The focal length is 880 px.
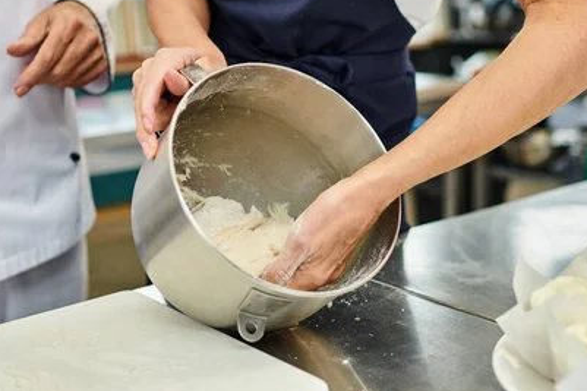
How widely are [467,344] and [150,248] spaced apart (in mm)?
350

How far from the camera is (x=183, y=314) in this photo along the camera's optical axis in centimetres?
103

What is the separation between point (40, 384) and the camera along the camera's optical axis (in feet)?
2.82

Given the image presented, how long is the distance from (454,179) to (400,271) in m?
2.34

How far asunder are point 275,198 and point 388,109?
0.98 ft

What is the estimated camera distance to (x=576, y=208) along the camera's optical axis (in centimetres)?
145

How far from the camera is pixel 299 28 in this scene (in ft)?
3.98

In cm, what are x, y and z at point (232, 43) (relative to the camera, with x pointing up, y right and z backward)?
(23, -9, -131)

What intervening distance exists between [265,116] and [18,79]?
515 millimetres

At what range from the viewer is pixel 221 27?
1.32m

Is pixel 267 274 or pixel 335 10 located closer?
pixel 267 274

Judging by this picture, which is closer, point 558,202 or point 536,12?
point 536,12

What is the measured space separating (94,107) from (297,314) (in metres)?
2.40

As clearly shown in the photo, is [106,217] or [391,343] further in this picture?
[106,217]

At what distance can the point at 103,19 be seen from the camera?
4.83ft

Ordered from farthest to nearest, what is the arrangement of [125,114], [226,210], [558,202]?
[125,114] → [558,202] → [226,210]

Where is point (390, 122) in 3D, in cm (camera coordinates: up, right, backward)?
(11, 14, -129)

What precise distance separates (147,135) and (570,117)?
2741 millimetres

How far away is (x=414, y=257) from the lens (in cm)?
126

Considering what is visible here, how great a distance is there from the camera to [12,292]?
143 centimetres

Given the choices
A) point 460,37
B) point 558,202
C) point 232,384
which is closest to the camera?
point 232,384

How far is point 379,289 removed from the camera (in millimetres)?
1126

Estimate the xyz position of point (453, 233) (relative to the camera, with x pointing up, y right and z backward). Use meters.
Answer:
(-0.06, 0.24, -1.35)
